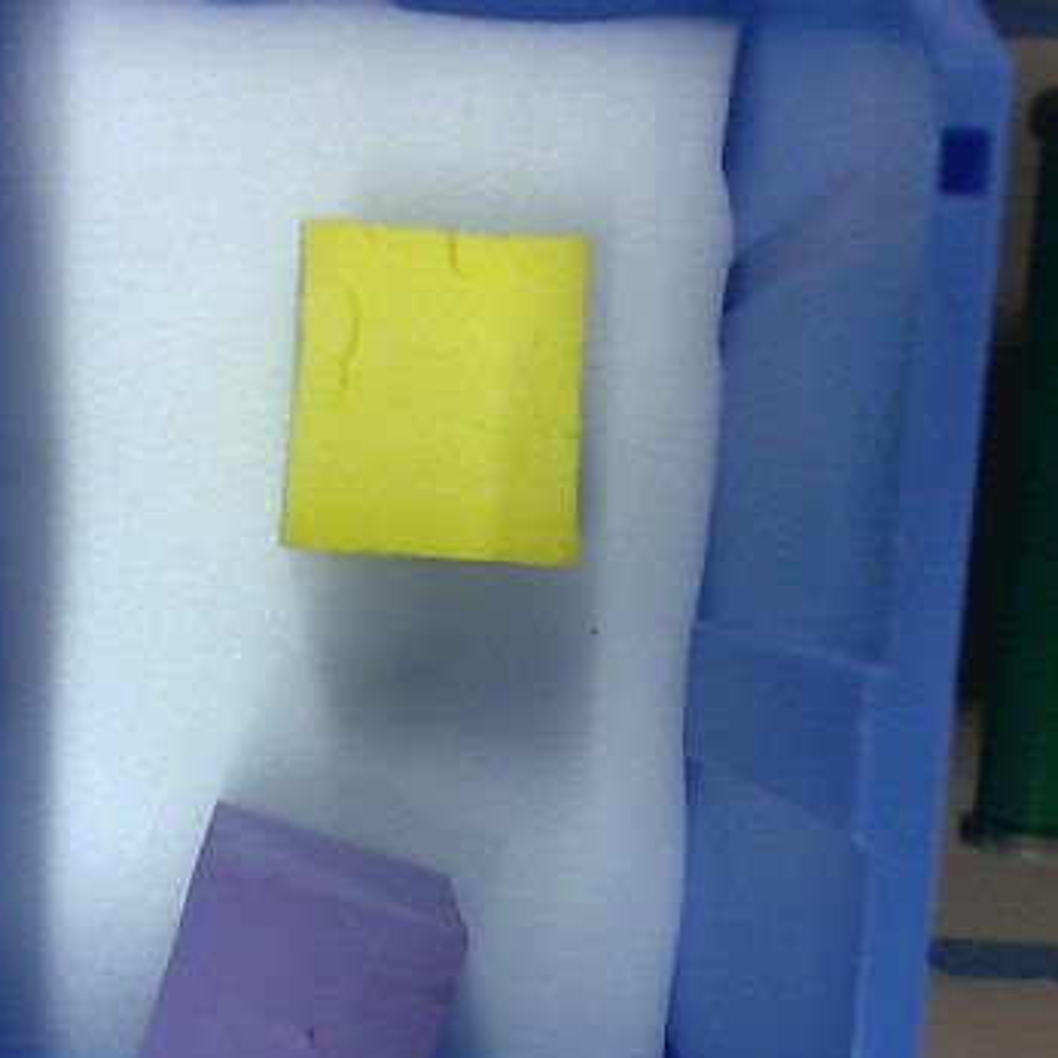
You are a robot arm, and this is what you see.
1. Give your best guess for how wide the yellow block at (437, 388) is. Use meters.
roughly 0.055 m
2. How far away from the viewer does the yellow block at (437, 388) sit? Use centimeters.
26.9 cm from the camera.
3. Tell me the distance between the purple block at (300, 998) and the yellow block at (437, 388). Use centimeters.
About 12.5 cm.
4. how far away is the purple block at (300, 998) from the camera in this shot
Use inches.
Estimated at 11.4 in.
